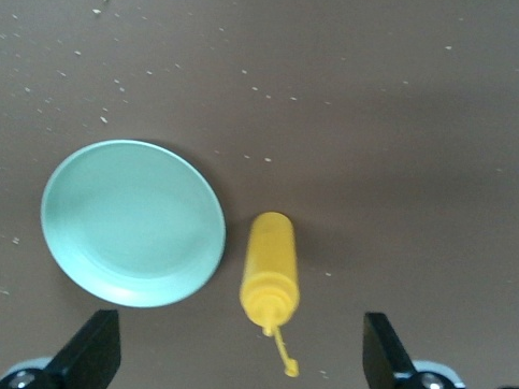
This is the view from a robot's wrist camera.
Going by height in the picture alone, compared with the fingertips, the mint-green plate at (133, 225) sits higher.
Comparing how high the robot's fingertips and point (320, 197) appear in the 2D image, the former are lower.
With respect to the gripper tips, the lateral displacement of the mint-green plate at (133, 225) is 6 inches to the left.
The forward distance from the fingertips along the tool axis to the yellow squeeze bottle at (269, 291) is 7 inches.
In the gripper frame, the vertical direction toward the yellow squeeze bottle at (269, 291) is down.
